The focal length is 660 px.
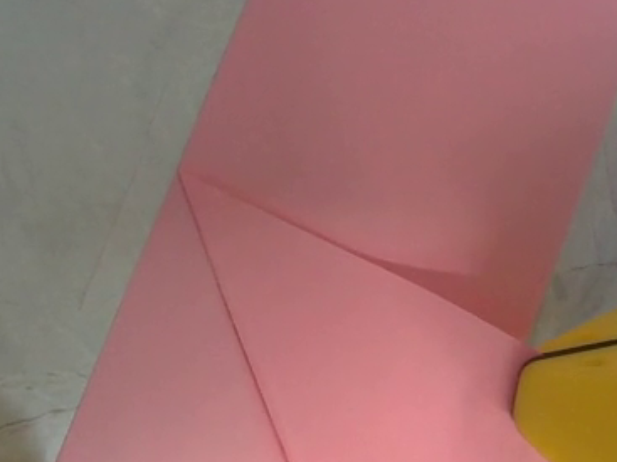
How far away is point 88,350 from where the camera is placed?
101mm

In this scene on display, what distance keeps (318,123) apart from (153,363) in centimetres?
4.9

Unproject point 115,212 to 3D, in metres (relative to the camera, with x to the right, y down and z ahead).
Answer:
(-0.028, -0.003, 0.099)

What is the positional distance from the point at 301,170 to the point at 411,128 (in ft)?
0.09

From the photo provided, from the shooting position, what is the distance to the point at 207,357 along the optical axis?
0.11 metres

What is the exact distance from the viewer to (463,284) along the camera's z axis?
14.5 centimetres

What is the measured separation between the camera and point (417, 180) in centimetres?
13.2

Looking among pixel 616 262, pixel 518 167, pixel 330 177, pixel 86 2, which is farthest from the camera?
pixel 616 262

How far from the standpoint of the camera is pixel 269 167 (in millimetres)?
113

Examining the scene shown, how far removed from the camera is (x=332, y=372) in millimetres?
128

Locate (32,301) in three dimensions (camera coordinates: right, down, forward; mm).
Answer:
(-38, 10, 95)

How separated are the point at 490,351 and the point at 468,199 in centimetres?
3.9

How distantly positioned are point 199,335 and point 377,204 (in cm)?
4.2

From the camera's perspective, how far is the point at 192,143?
0.10 meters

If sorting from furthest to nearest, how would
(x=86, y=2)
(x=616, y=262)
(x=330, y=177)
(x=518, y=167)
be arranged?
(x=616, y=262) → (x=518, y=167) → (x=330, y=177) → (x=86, y=2)

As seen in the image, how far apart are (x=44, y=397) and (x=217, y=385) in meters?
0.03

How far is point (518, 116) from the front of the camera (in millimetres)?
145

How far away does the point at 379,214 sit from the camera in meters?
0.13

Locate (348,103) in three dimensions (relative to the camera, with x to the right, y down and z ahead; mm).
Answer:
(7, -23, 119)

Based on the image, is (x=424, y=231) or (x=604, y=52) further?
(x=604, y=52)

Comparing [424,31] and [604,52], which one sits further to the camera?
[604,52]

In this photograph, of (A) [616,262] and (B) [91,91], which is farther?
(A) [616,262]

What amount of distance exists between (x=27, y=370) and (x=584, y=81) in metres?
0.13
